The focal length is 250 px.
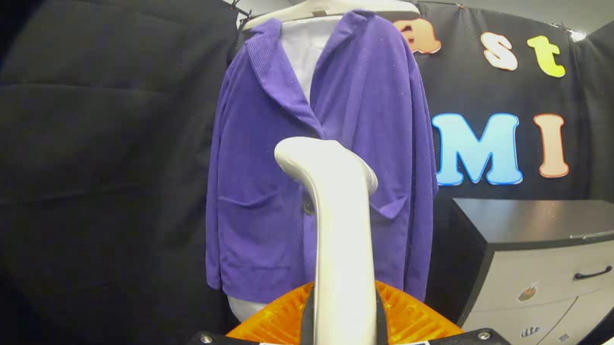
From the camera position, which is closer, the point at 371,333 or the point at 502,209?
the point at 371,333

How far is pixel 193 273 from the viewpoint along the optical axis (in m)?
0.86

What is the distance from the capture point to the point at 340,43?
0.35 metres

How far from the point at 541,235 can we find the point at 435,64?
0.86 meters

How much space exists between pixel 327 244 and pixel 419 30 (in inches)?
44.71

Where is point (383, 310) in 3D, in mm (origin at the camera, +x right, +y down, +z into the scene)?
(33, 74, 96)

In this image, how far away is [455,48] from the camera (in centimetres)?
79.4

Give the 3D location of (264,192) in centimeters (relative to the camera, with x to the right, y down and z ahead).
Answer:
(-6.8, 3.6, 39.3)

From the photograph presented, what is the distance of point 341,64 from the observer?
14.21 inches

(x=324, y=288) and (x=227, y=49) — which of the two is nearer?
(x=324, y=288)

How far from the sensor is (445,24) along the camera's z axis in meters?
0.81

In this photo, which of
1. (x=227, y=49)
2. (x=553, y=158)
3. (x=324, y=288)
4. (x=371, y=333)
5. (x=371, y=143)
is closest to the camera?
(x=371, y=333)

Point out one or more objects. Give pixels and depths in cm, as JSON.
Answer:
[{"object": "garment steamer", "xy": [339, 256], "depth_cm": 11.7}]

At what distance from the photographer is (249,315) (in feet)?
1.30

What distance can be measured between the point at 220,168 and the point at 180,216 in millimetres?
586

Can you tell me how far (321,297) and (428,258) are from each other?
0.30m

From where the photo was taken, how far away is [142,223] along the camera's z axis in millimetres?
735

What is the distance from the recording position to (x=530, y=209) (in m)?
0.37
